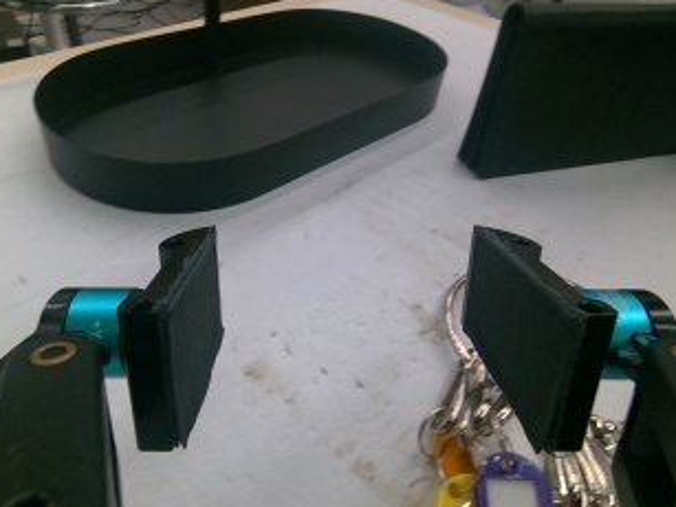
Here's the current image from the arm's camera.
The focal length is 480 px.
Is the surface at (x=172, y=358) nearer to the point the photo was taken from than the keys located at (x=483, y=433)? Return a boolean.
True

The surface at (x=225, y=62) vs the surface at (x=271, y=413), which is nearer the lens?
The surface at (x=271, y=413).

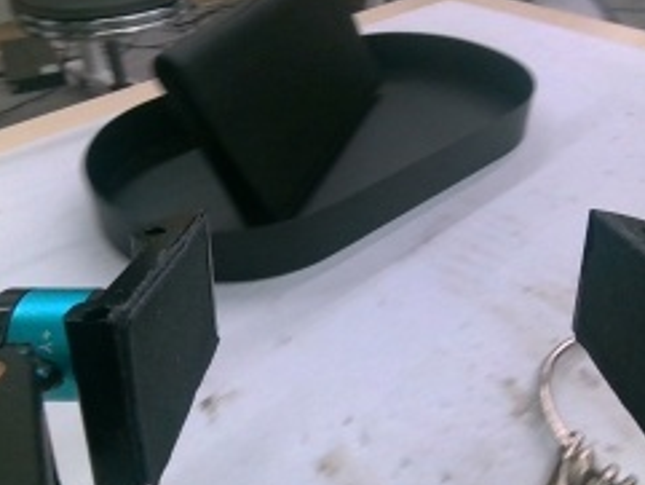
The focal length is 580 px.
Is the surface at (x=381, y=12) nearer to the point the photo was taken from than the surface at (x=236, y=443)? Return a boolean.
False

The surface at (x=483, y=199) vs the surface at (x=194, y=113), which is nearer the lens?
The surface at (x=194, y=113).

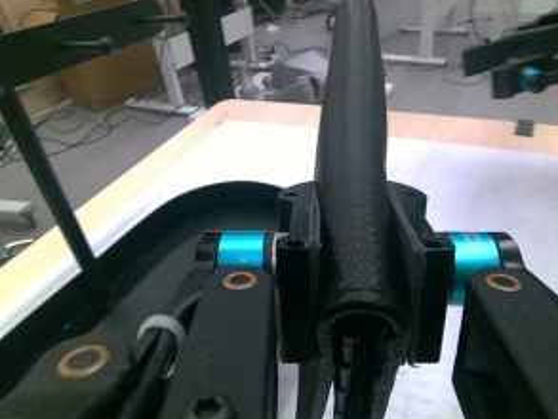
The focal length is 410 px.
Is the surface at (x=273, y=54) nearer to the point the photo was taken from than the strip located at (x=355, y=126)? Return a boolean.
False

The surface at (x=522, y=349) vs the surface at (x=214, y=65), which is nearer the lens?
The surface at (x=522, y=349).

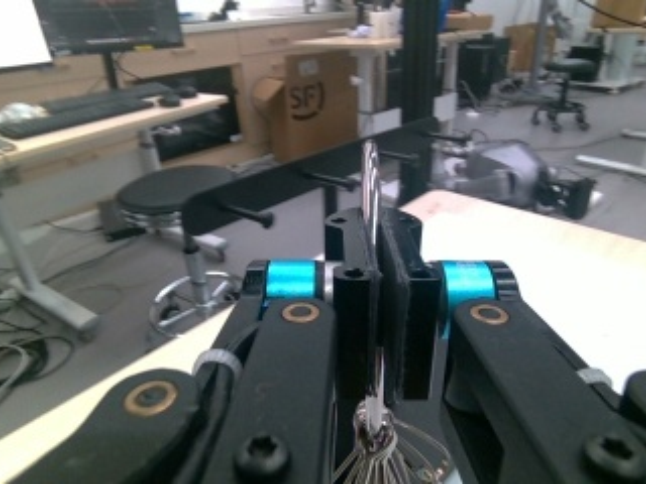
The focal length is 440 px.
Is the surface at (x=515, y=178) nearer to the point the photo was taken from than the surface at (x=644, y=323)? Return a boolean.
False

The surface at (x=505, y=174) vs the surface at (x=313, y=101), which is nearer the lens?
The surface at (x=505, y=174).

